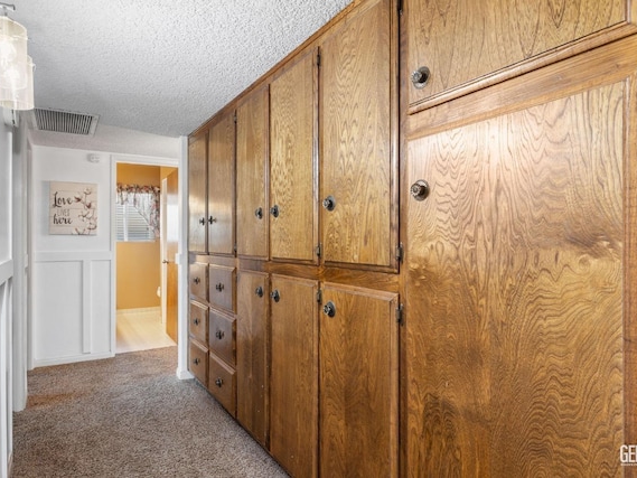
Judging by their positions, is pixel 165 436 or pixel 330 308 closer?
pixel 330 308

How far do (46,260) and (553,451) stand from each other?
4.20 metres

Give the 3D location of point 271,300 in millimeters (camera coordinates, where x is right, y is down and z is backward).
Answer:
(-247, 322, -2040)

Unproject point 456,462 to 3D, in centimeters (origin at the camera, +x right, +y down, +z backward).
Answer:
(38, 61, -108)

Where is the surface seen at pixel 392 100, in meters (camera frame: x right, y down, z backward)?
(0.24, -0.45, -1.29)

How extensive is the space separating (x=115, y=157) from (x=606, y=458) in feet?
14.3

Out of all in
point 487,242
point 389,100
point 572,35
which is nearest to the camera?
point 572,35

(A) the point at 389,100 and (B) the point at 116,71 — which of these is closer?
(A) the point at 389,100

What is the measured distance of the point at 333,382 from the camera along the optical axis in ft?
5.17

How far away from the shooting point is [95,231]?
3899 millimetres

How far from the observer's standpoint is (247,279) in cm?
227

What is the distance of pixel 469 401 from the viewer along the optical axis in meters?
1.05

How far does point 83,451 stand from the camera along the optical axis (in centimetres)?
217

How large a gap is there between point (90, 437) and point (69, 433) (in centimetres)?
16

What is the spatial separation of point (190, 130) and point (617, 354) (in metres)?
3.10

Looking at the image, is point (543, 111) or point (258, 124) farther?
point (258, 124)

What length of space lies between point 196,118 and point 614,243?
268 cm

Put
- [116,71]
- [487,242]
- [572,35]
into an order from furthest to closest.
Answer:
[116,71] > [487,242] > [572,35]

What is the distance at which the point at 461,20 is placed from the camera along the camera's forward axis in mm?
1061

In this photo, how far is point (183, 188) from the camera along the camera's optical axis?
332 cm

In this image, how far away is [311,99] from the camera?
1.69 m

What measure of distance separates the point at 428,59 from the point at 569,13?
382 mm

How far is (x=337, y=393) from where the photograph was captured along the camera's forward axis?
1.55 metres
